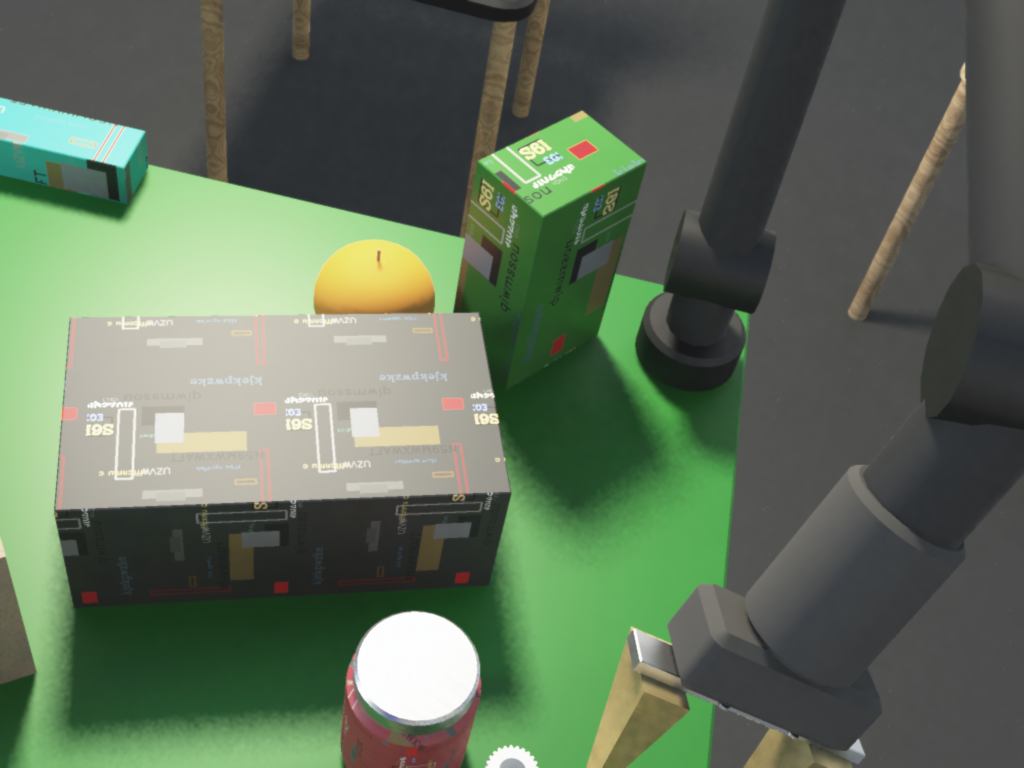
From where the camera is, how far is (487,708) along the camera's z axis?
0.765 meters

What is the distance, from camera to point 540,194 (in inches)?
31.78

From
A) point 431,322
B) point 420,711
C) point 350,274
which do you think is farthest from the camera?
point 350,274

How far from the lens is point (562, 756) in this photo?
0.753 m

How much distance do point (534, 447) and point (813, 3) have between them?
33.2cm

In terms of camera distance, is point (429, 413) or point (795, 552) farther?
point (429, 413)

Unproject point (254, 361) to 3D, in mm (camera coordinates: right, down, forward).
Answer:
(-150, -13, 776)

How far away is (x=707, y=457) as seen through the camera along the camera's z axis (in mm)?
908

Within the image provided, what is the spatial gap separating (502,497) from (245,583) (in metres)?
0.162

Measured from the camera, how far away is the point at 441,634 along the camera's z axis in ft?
2.247

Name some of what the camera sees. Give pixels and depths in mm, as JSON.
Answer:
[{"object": "box", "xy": [277, 457], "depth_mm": 734}]

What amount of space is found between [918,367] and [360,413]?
1376mm

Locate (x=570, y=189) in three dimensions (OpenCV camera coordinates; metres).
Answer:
(0.036, -0.119, 0.814)

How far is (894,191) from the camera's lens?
2.212 metres

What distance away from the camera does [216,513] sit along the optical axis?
2.347 feet

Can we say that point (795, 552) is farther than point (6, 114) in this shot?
No

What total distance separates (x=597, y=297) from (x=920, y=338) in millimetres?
1206

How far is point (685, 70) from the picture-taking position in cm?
234.6
